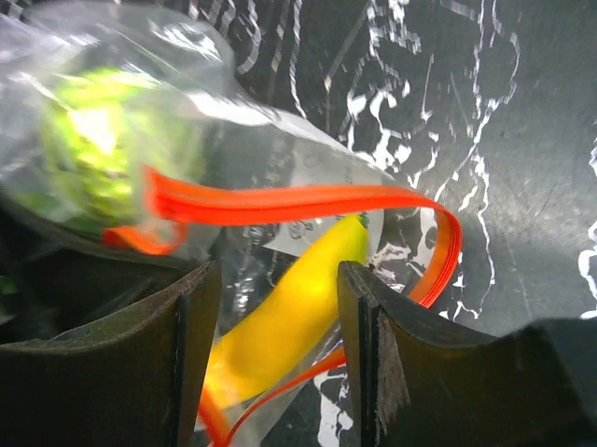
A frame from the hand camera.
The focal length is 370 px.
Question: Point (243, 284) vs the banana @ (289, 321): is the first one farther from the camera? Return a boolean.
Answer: True

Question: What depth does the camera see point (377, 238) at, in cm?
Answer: Estimated at 17.4 cm.

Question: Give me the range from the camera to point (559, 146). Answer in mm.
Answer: Its depth is about 149 mm.

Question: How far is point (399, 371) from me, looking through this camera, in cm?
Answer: It's roughly 7.4 cm from the lens.

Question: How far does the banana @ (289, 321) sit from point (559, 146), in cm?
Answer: Approximately 13.3 cm.

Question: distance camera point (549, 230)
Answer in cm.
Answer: Depth: 15.0 cm.

